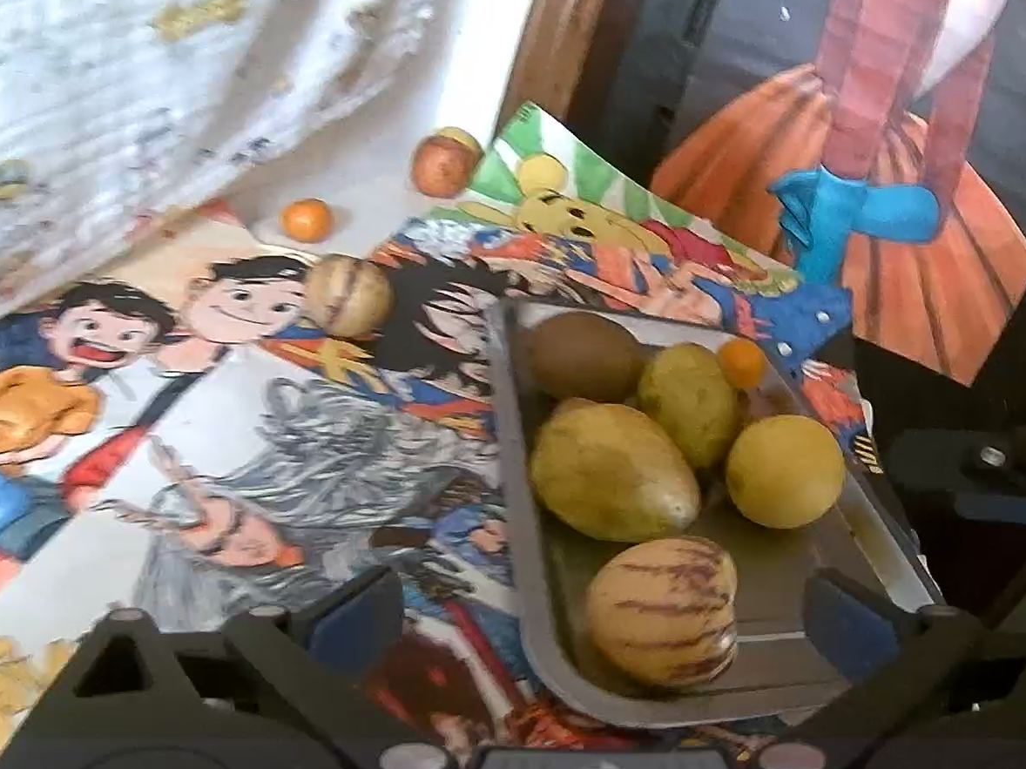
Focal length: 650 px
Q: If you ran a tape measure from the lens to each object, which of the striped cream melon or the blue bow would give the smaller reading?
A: the striped cream melon
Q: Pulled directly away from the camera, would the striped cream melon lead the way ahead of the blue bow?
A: no
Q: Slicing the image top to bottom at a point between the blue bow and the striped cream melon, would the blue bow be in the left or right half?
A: right
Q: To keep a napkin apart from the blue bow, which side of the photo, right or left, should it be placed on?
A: left
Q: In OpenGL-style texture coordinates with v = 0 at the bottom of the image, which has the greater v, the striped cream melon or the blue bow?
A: the blue bow
